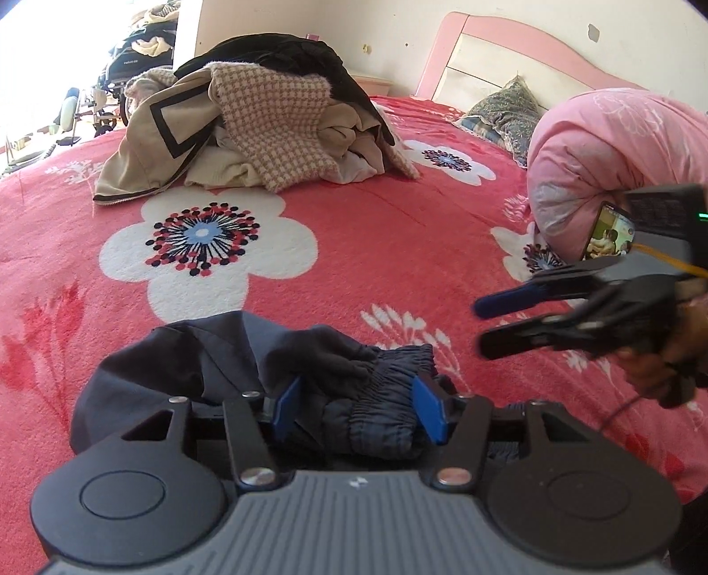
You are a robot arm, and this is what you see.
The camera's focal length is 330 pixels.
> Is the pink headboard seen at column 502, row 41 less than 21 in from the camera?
No.
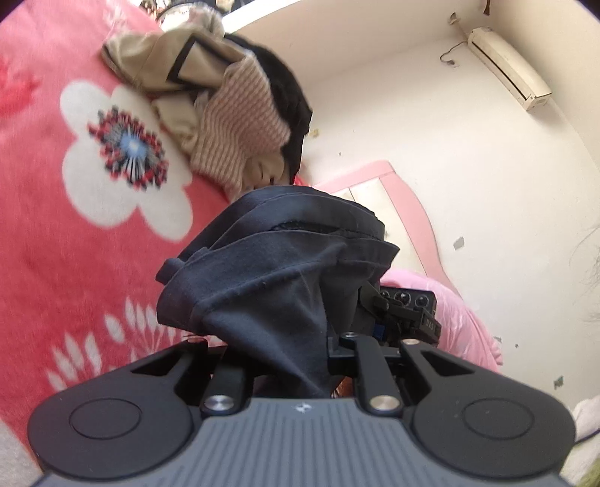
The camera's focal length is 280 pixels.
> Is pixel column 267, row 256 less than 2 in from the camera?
No.
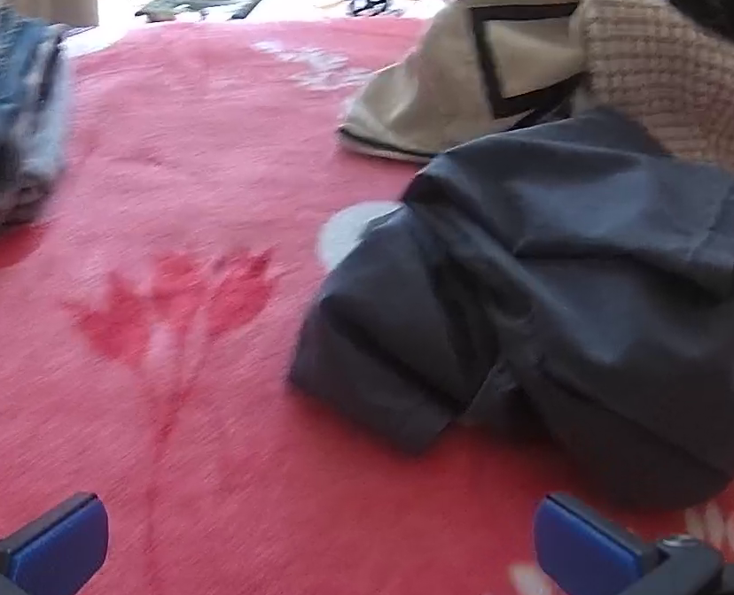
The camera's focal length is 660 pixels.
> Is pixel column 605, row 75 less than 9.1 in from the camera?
No.
